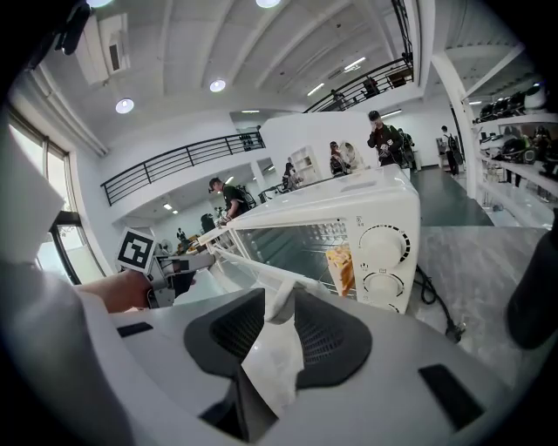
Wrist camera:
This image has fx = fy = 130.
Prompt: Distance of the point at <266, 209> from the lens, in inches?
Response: Looking through the camera, the point at <266, 209> is about 11.8 inches away.

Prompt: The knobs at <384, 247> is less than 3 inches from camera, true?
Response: no

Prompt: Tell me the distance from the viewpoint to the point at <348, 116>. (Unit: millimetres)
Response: The z-distance from the camera to the point at <348, 116> is 2550 millimetres.

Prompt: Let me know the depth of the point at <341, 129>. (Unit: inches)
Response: The z-distance from the camera to the point at <341, 129> is 111.3 inches.

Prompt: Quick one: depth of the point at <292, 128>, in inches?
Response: The range from the camera to the point at <292, 128> is 145.8 inches.

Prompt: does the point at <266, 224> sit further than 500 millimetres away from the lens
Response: no

